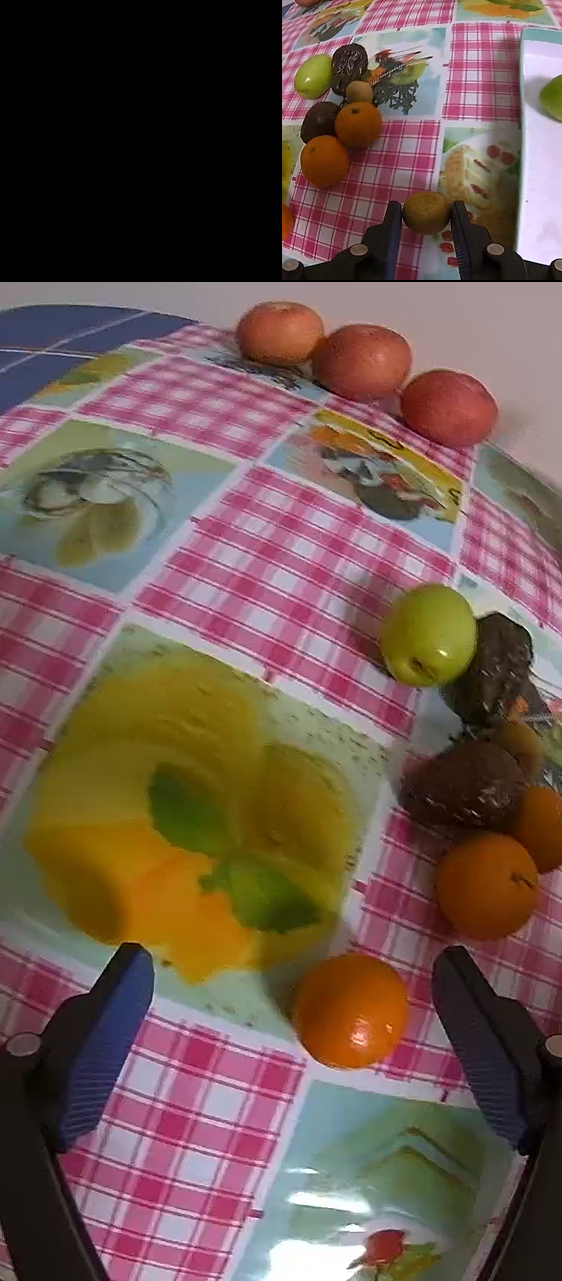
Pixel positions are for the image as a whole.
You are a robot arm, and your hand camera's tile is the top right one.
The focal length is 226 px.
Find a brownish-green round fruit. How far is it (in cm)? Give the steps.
Position in the image: (425, 213)
Opposite edges: (426, 190), (426, 235)
Size in pixels = 235 − 190 = 45 px
Physical size ≈ 2.4 cm
Distance = focal length × physical size / size in pixels = 226 × 2.4 / 45 = 12.1 cm
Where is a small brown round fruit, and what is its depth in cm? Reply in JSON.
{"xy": [358, 92], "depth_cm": 18.2}
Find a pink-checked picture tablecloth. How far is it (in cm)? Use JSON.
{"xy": [416, 132], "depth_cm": 17.2}
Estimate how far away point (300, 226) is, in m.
0.16
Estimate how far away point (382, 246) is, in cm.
8.2
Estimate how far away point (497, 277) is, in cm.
6.7
